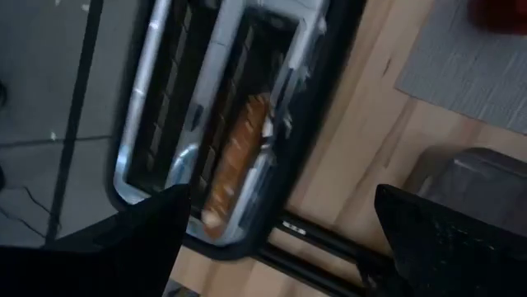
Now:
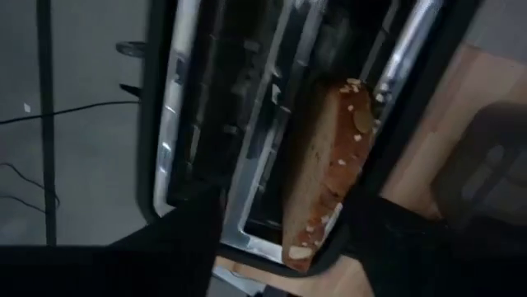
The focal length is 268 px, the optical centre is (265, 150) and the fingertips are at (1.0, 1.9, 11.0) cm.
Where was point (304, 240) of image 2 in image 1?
[211, 205]
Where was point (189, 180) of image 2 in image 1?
[150, 171]
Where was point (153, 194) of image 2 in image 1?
[114, 174]
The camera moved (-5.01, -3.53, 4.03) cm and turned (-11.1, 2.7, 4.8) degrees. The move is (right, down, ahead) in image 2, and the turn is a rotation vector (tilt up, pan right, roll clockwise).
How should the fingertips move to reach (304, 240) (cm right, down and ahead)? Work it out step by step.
Match in image 1: (211, 205)
Lens distortion: small
With the camera's turn undone = (211, 205) rotated by (11.1, -2.7, -4.8) degrees = (202, 157)
Shift in x = 202 - 304 = -102 px
Pixels from centre = 202 - 265 = -63 px
Depth = (focal length * move right - pixels from centre * move ahead) / shift = (268 * (-5.01) - (-63) * 4.03) / (-102) = (-1342.68 - (-253.89)) / (-102) = -1088.79 / (-102) = 10.7 cm
Right of the camera = (x - centre x) * depth / focal length = (304 - 265) * 10.7 / 268 = 1.6 cm
Down from the camera = (y - centre y) * depth / focal length = (240 - 150) * 10.7 / 268 = 3.6 cm
Offset = (right, down, depth) - fingertips = (1.6, 3.6, 10.7) - (1.0, 1.9, 11.0) = (0.6, 1.7, -0.3) cm
Between the fingers? maybe
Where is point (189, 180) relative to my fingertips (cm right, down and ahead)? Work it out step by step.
Match in image 1: (150, 171)
Lens distortion: small
With the camera's turn undone = (150, 171) rotated by (11.1, -2.7, -4.8) degrees = (135, 129)
Shift in x = 135 - 189 = -54 px
Pixels from centre = 135 - 265 = -130 px
Depth = (focal length * move right - pixels from centre * move ahead) / shift = (268 * (-5.01) - (-130) * 4.03) / (-54) = (-1342.68 - (-523.9)) / (-54) = -818.78 / (-54) = 15.2 cm
Right of the camera = (x - centre x) * depth / focal length = (189 - 265) * 15.2 / 268 = -4.3 cm
Down from the camera = (y - centre y) * depth / focal length = (180 - 150) * 15.2 / 268 = 1.7 cm
Offset = (right, down, depth) - fingertips = (-4.3, 1.7, 15.2) - (1.0, 1.9, 11.0) = (-5.3, -0.2, 4.2) cm
Between the fingers? no
